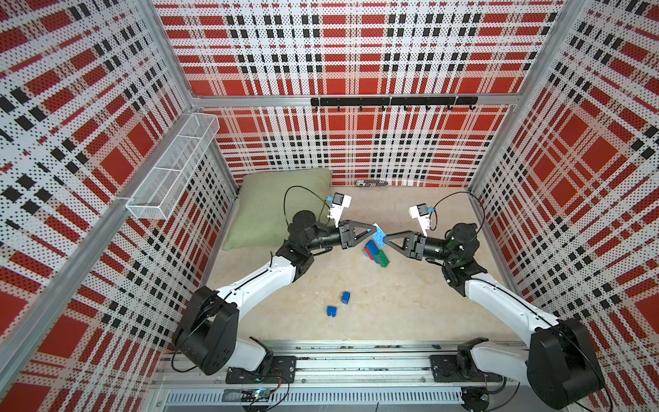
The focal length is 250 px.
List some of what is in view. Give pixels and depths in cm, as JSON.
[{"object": "flag print rolled pouch", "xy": [362, 182], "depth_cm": 123.0}, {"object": "black hook rail", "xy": [315, 101], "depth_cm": 89.6}, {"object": "white wire basket shelf", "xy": [158, 192], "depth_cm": 70.6}]
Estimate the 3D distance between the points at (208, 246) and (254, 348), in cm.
59.5
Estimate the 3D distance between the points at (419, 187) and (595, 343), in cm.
82.0
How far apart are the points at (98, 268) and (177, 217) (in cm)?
30.4
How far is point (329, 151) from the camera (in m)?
1.13
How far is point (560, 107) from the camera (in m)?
0.78
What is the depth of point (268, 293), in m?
0.54
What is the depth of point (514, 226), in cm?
98.5
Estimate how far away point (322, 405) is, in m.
0.70
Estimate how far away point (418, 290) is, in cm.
91.3
